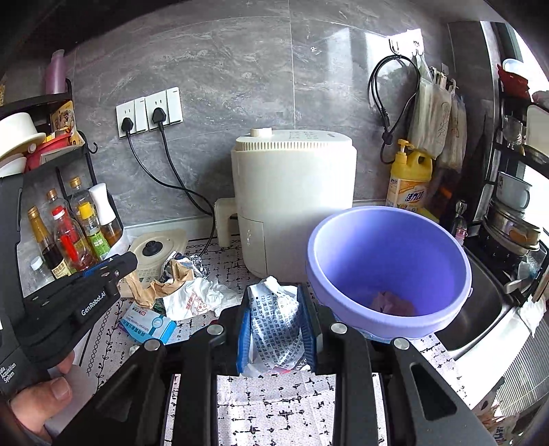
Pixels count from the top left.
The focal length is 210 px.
(1) Distance of pixel column 354, row 90 from the lens in millimetres?
Solution: Approximately 407 mm.
(2) how far is pixel column 276, row 314 from pixel column 287, row 94 in real life
In millimetres, please.
Solution: Approximately 474 mm.
(3) Depth check: which is nearer the camera, pixel column 307, row 228 or pixel column 193, row 220?
Solution: Pixel column 307, row 228.
(4) What's the depth to pixel column 312, row 153 in millimetres?
Solution: Approximately 257 mm.
(5) Give the depth of pixel column 288, row 61 relative to the camera. In millimetres, please.
Solution: Approximately 358 mm.
(6) Which of pixel column 276, row 314 and pixel column 287, row 94 is at the front, depth-wise?
Solution: Pixel column 276, row 314.
